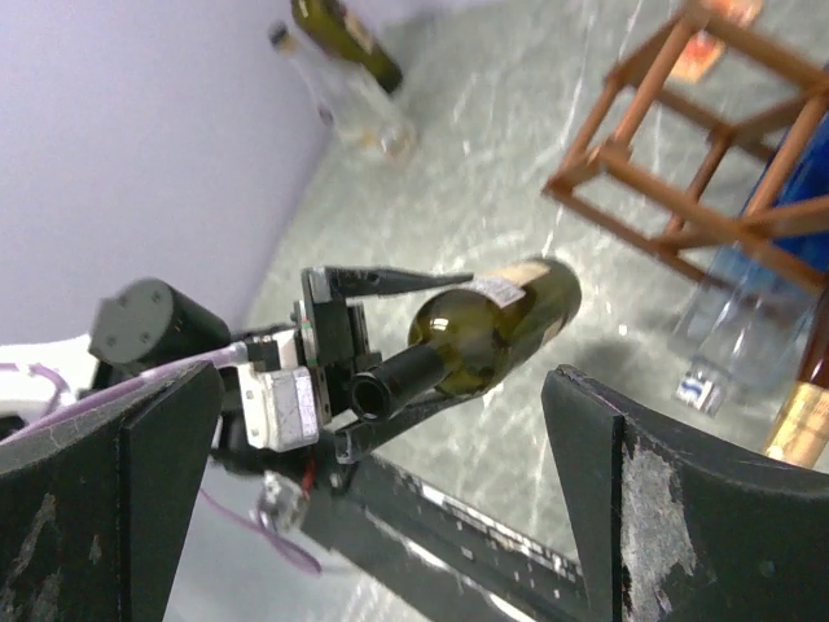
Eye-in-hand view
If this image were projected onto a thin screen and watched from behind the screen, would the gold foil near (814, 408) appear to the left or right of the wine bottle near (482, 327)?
Left.

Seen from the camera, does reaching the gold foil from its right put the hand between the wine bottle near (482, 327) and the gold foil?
No.

